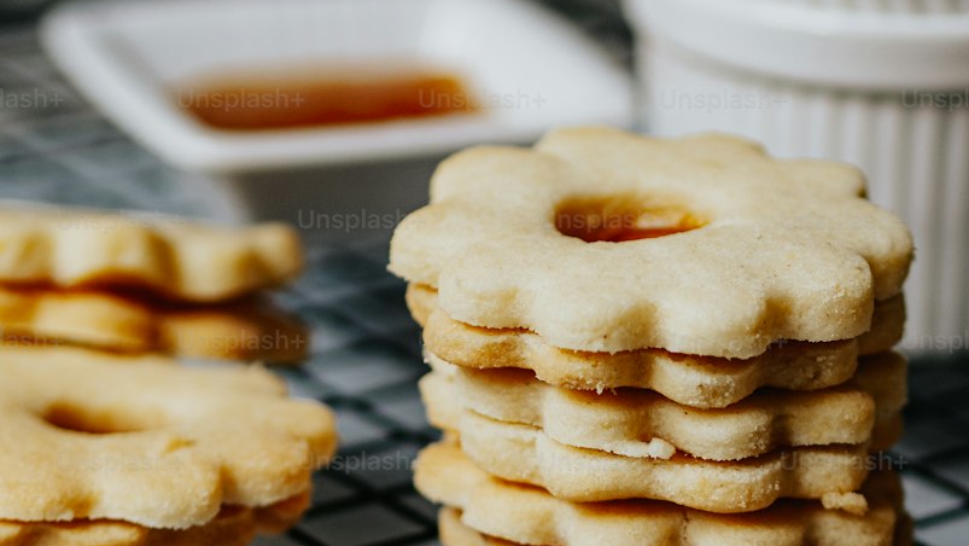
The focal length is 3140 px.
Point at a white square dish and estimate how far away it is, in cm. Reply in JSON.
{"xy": [331, 35], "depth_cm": 56.5}
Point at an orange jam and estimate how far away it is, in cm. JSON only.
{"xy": [324, 96], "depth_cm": 55.2}
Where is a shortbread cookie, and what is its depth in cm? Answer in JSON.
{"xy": [652, 244], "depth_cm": 39.1}
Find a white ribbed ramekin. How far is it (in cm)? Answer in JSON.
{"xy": [930, 128], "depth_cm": 45.8}
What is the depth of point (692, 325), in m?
0.375
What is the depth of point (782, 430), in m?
0.390
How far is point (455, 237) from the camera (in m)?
0.394
